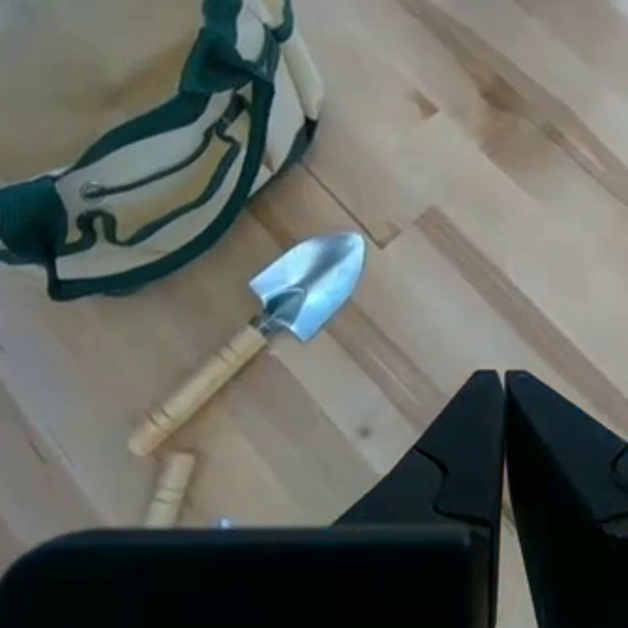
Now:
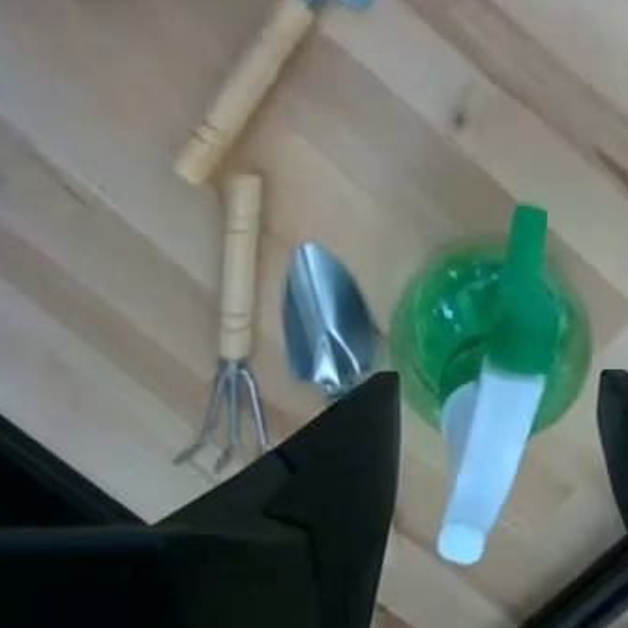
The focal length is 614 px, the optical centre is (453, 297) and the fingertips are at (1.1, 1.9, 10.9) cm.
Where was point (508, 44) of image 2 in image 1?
[411, 381]
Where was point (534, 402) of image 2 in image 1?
out of view
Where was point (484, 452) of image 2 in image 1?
out of view
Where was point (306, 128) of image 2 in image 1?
[243, 422]
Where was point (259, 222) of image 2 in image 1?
[184, 494]
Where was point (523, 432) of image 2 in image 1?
out of view
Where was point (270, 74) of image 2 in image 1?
[225, 378]
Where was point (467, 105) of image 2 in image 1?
[373, 422]
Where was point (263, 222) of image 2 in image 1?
[188, 494]
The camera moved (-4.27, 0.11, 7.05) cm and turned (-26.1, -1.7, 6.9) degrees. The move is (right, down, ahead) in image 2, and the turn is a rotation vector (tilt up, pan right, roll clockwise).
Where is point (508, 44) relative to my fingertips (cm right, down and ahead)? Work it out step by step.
Same point in image 1: (411, 381)
Lens distortion: small
Corrected for the turn = (411, 381) rotated by (26.1, 1.7, -6.9) degrees = (421, 98)
Parallax in x = 421 - 508 = -87 px
Pixels from centre = 421 - 453 = -32 px
Depth = (focal length × move right - pixels from centre × move ahead) / parallax = (614 × (-4.27) - (-32) × 7.05) / (-87) = (-2621.78 - (-225.6)) / (-87) = -2396.18 / (-87) = 27.5 cm
Right of the camera = (x - centre x) × depth / focal length = (508 - 453) × 27.5 / 614 = 2.5 cm
Down from the camera = (y - centre y) × depth / focal length = (44 - 297) × 27.5 / 614 = -11.3 cm
From the fingertips = (right, down, depth) - fingertips = (2.5, -11.3, 27.5) - (1.1, 1.9, 10.9) = (1.4, -13.2, 16.6) cm
Between the fingers? no
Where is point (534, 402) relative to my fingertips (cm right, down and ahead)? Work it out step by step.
Same point in image 1: out of view, so can't triangulate
Depth by eye ≈ 16.1 cm
Right of the camera = (x - centre x) × depth / focal length = (534 - 453) × 16.1 / 614 = 2.1 cm
Down from the camera = (y - centre y) × depth / focal length = (402 - 297) × 16.1 / 614 = 2.8 cm
From the fingertips = (right, down, depth) - fingertips = (2.1, 2.8, 16.1) - (1.1, 1.9, 10.9) = (1.0, 0.9, 5.2) cm
Between the fingers? no
